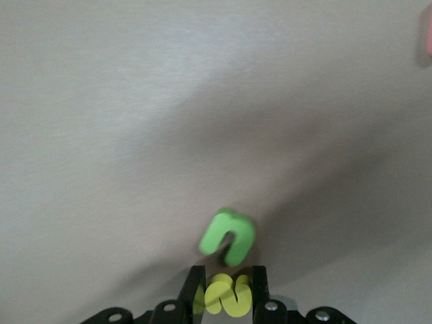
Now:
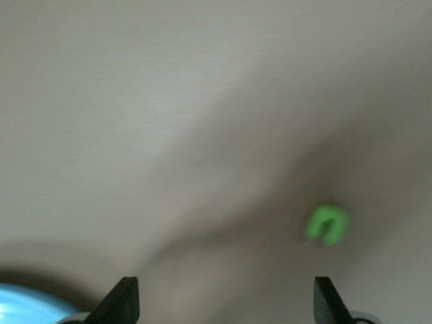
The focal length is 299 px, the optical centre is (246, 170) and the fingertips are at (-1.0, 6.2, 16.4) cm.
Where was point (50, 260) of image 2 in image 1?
out of view
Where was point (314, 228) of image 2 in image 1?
[211, 240]
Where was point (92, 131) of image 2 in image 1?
out of view
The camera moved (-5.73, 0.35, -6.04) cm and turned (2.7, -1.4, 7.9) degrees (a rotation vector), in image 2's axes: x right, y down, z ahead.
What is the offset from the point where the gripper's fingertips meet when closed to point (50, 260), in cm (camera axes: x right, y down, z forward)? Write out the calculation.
Same point in image 1: out of view, so can't triangulate
Depth ≈ 21.4 cm
Right of the camera ≈ -14.2 cm
Down from the camera ≈ 6.5 cm
From the fingertips = (right, down, depth) − fingertips = (-14.2, 6.5, 21.4) − (-1.0, 6.2, 16.4) = (-13.2, 0.3, 5.0) cm
If I closed now, would that point be between the fingertips? no
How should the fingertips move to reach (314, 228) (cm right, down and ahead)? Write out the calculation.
Same point in image 1: (211, 240)
Lens distortion: small
With the camera's turn undone = (211, 240) rotated by (-2.7, 1.4, -7.9) degrees = (229, 259)
Shift in x = 229 − 314 = -85 px
Pixels from centre = 229 − 246 = -17 px
Depth = (focal length × move right − pixels from centre × move ahead) / shift = (299 × (-5.73) − (-17) × (-6.04)) / (-85) = (-1713.27 − 102.68) / (-85) = -1815.95 / (-85) = 21.4 cm
Right of the camera = (x − centre x) × depth / focal length = (314 − 246) × 21.4 / 299 = 4.9 cm
Down from the camera = (y − centre y) × depth / focal length = (228 − 170) × 21.4 / 299 = 4.2 cm
From the fingertips = (right, down, depth) − fingertips = (4.9, 4.2, 21.4) − (-1.0, 6.2, 16.4) = (5.9, -2.0, 5.0) cm
If I closed now, would that point be between the fingertips? no
